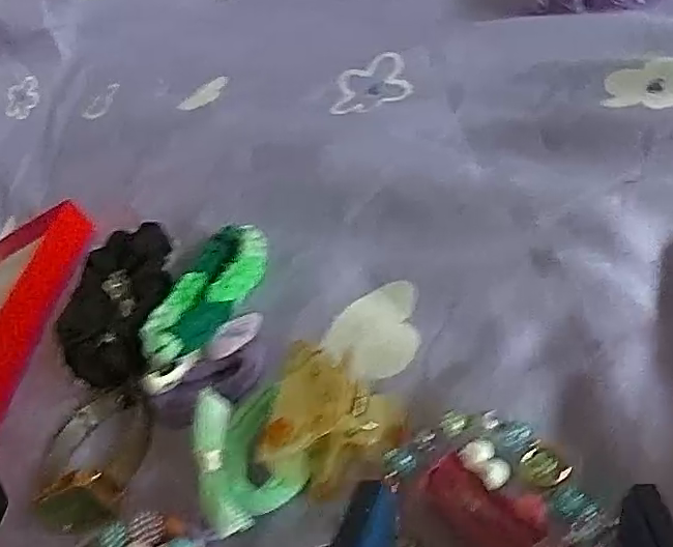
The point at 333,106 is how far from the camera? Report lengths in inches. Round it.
12in
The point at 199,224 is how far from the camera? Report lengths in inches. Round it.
12in
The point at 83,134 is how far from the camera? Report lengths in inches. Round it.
19in
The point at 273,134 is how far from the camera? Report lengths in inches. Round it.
13in
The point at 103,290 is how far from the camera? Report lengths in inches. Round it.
11in
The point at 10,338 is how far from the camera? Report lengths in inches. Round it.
13in
